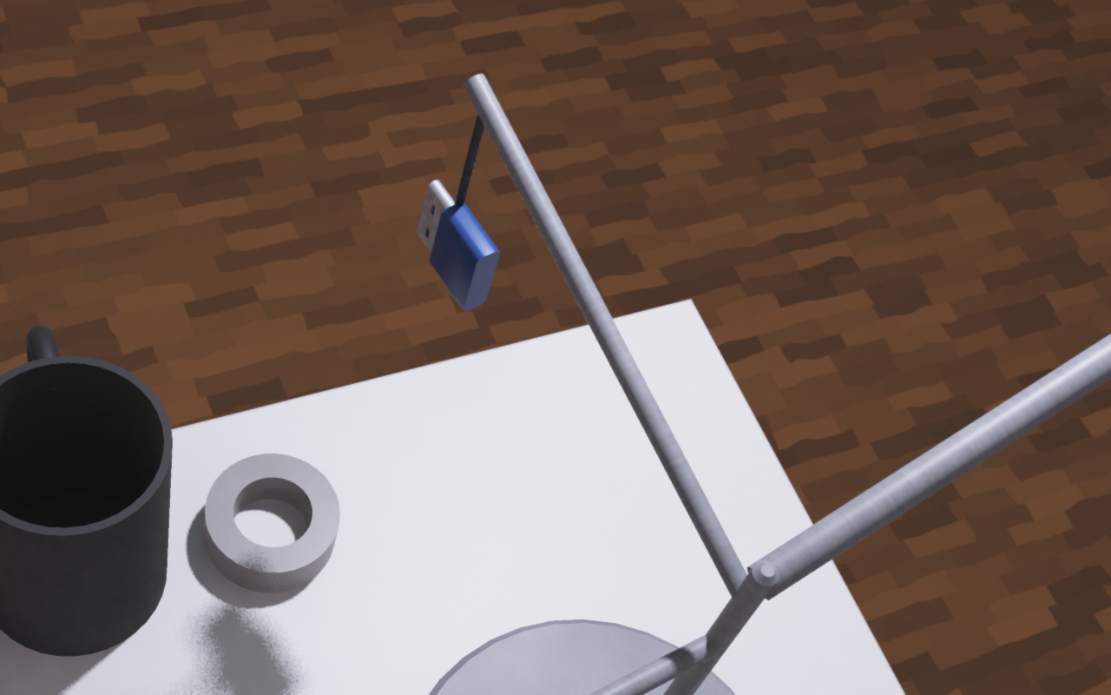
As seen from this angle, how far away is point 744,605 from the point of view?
0.48m

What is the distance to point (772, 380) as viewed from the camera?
186.7 cm

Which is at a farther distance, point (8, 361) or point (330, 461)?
point (8, 361)

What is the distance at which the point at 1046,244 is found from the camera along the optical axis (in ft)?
6.81

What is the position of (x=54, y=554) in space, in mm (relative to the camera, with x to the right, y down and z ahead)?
(-173, 71, 568)

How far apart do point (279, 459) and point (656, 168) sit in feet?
4.49

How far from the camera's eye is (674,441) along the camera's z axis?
19.28 inches

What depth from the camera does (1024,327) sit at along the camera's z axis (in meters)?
1.99

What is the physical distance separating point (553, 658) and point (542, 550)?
57 mm

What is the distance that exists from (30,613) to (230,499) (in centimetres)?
9.4

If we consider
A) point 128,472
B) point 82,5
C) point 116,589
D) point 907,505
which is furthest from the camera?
point 82,5

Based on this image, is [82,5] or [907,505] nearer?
[907,505]

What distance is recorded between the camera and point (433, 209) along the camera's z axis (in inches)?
21.89

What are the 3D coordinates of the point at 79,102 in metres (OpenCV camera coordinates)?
(-0.541, -0.278, 1.875)

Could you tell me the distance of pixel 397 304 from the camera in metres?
1.81

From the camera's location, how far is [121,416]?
2.029 ft

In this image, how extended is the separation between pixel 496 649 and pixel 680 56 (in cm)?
155.0
